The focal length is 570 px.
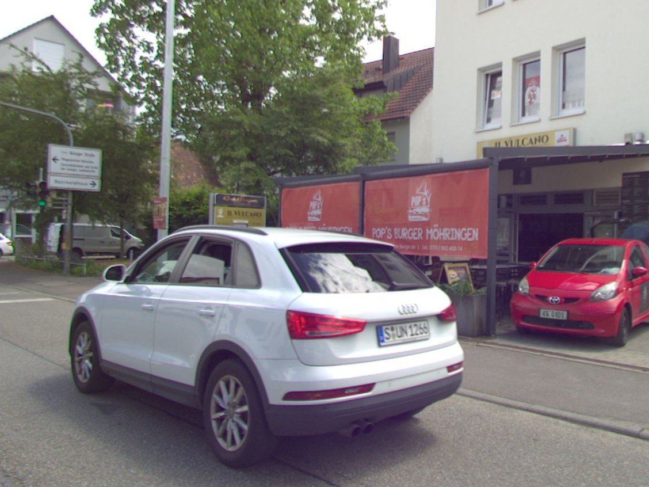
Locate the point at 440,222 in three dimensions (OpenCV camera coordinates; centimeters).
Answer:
(195, -34, 942)

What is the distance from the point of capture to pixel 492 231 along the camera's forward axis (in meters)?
8.32

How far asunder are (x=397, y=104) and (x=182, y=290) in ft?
54.5

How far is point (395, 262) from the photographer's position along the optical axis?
4211 mm

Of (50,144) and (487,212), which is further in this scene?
(50,144)

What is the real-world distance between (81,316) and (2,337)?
2305 mm

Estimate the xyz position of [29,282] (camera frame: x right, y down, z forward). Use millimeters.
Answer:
(-8837, 1111, 18819)

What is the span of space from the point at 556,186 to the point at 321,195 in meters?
5.58

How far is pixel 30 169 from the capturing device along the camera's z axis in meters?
20.8

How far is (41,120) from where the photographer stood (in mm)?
21452

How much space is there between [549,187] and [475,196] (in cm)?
547

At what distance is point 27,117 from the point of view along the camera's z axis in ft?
77.9

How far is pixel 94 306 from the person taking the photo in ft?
42.4

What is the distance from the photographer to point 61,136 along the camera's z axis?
22.2 metres

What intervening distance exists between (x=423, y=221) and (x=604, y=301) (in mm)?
3379

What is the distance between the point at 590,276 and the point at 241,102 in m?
17.8

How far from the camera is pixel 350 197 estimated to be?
38.2 feet

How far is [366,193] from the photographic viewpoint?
1119 centimetres

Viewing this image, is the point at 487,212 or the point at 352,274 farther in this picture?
the point at 487,212

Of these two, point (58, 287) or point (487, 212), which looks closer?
point (487, 212)

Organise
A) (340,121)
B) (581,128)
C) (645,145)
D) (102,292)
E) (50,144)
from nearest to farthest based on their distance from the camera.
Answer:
(645,145), (581,128), (102,292), (340,121), (50,144)

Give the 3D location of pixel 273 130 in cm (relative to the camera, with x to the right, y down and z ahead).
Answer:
(-157, -349, 1837)

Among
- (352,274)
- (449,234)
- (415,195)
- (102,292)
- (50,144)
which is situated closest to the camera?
(352,274)
